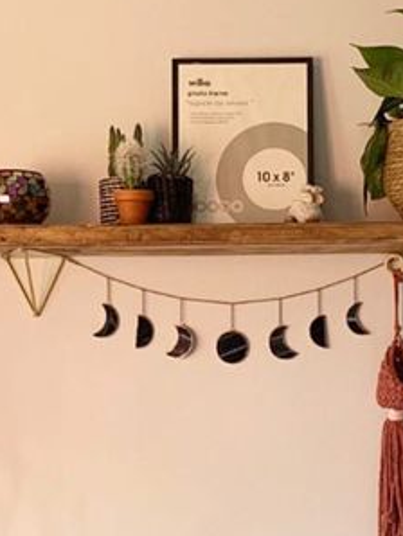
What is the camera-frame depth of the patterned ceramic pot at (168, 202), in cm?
128.6
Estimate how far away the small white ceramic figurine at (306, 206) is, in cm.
128.0
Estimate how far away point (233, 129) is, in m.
1.358
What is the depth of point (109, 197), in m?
1.296
